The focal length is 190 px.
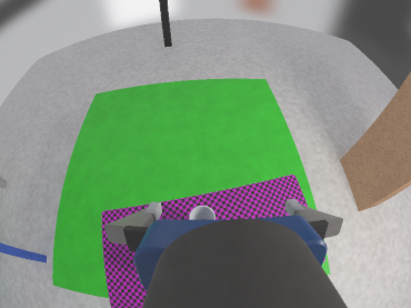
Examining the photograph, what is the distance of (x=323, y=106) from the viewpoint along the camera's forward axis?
6.265 feet

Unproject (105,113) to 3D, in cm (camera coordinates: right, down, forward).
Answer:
(-48.7, -19.7, 81.5)

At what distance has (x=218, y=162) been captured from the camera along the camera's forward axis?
66.1 cm

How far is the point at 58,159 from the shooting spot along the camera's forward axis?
1537 mm

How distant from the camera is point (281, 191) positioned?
1.943 feet

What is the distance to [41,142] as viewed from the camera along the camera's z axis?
1673 mm

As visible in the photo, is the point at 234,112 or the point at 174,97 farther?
the point at 174,97

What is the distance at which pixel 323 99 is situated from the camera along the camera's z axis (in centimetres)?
198.2

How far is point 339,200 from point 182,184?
139.9 centimetres

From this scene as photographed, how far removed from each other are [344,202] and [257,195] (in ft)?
4.095

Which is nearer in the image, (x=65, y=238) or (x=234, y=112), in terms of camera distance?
(x=65, y=238)

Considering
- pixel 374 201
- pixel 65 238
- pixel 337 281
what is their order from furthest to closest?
pixel 374 201 → pixel 337 281 → pixel 65 238

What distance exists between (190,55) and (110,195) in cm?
242.9

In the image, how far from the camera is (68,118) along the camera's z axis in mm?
1859

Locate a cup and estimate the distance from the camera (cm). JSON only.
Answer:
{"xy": [202, 213], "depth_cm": 51.1}

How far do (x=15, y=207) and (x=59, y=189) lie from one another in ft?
2.437

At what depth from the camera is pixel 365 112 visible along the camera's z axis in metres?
1.920

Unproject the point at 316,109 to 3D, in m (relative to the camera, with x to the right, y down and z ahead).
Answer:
(1.273, -0.526, 1.869)
